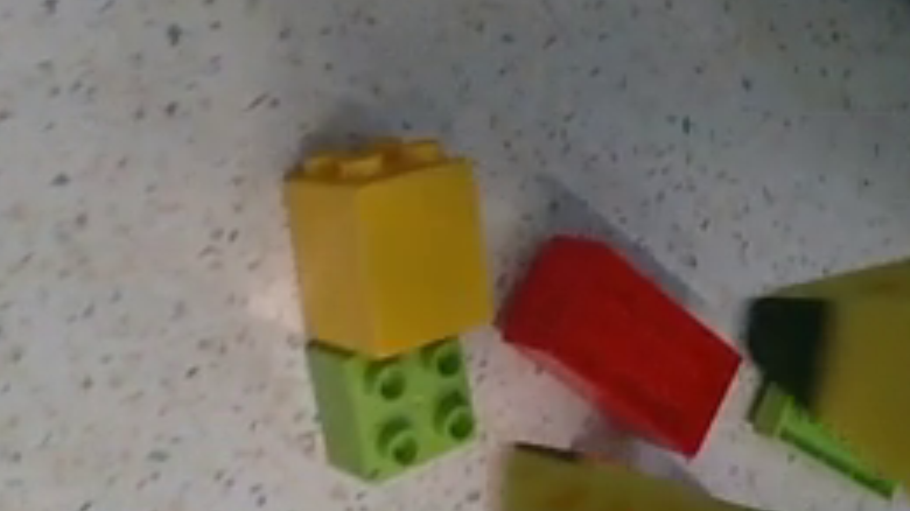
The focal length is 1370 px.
### In a horizontally flipped copy of this photo, which side of the red lego located at (600, 327) would the small lime green brick located at (390, 414) be on: right or left?
Right

### Which way would a fan aimed from the red lego located at (600, 327) at the small lime green brick located at (390, 414) push the air, left or right as seen by the camera?
Left

